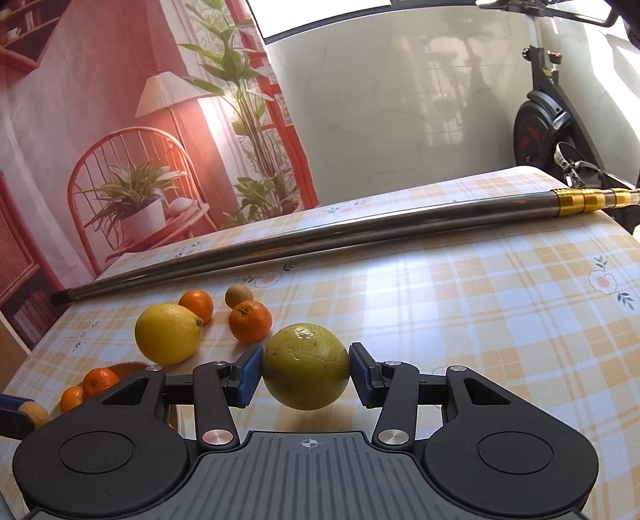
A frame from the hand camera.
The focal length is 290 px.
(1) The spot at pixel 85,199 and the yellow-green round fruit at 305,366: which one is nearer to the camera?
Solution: the yellow-green round fruit at 305,366
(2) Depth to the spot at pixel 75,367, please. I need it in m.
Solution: 0.299 meters
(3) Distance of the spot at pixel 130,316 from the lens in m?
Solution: 0.361 meters
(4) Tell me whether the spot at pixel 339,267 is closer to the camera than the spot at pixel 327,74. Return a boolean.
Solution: true
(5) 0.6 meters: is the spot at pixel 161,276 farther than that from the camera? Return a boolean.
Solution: false
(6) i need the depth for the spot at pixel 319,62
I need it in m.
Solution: 1.050 meters
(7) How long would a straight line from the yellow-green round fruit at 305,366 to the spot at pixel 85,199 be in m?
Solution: 0.831 meters
